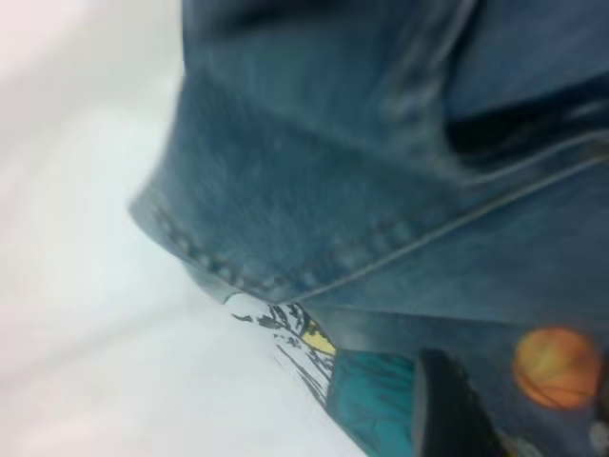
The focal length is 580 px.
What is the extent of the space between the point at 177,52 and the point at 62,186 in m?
0.089

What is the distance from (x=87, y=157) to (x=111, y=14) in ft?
0.255

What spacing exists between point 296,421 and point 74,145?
177 mm

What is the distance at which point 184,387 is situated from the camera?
260 mm

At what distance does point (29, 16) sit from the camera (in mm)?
321

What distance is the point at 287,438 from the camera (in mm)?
242

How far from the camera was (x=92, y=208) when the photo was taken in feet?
0.948

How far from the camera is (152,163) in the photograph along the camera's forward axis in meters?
0.281

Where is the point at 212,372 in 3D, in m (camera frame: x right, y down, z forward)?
(-0.038, 0.062, 0.257)

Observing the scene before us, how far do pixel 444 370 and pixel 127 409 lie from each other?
19.7 centimetres

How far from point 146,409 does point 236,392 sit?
45 millimetres

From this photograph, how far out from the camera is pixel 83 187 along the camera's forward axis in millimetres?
293

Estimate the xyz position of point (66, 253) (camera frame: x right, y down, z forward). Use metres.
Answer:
(-0.116, 0.010, 0.289)

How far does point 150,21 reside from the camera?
29.9 centimetres

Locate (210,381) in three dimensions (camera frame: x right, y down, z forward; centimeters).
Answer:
(-3.9, 6.5, 25.7)

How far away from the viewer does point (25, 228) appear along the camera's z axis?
0.980 feet

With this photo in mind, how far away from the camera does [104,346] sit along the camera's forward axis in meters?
0.275

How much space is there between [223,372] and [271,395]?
0.080 feet
